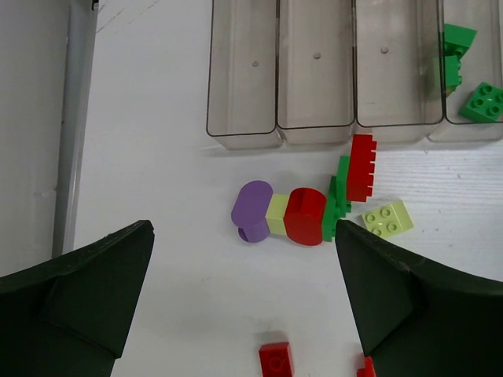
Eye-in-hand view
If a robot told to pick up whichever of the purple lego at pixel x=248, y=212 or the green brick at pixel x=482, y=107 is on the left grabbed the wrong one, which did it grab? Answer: The green brick.
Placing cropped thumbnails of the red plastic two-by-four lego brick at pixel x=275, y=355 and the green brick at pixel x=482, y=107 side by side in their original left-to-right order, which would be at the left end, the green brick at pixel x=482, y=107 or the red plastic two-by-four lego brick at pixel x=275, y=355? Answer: The red plastic two-by-four lego brick.
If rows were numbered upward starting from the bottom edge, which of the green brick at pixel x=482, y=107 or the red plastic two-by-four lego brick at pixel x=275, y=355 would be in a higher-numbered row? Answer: The green brick.
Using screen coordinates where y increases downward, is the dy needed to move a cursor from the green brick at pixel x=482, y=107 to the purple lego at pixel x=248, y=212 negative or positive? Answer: Positive.
